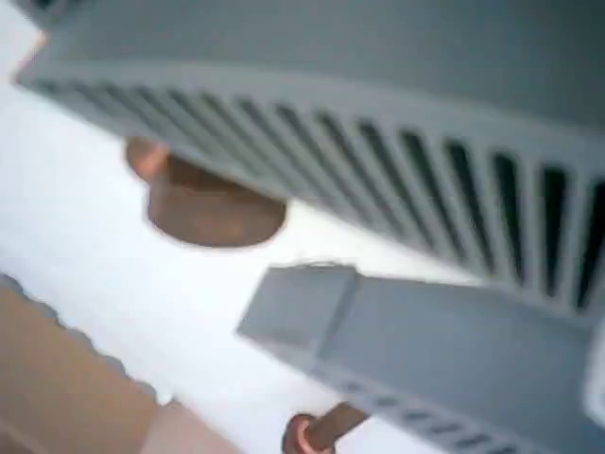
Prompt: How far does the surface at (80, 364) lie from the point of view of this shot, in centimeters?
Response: 18.0 cm.

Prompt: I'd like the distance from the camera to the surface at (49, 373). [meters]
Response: 0.172 m.

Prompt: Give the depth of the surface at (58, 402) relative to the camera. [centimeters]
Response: 16.6 cm.

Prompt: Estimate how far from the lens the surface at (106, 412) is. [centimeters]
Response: 17.2 cm.

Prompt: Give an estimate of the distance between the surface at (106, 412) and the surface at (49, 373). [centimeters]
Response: 2.8 cm.

